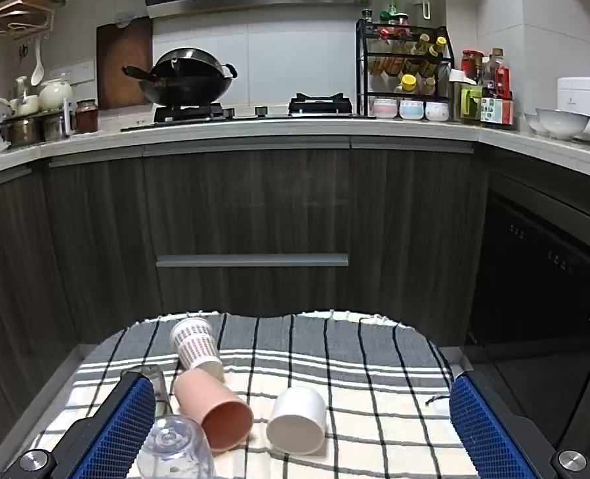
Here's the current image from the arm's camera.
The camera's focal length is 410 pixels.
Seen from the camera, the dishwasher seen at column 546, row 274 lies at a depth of 759 mm.
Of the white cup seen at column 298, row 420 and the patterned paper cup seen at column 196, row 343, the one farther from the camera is the patterned paper cup.
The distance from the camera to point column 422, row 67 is 1383 mm.
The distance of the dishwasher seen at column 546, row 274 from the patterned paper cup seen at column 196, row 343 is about 726 mm.
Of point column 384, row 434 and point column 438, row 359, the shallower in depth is point column 384, row 434.
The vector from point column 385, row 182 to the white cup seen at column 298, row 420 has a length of 833 mm.
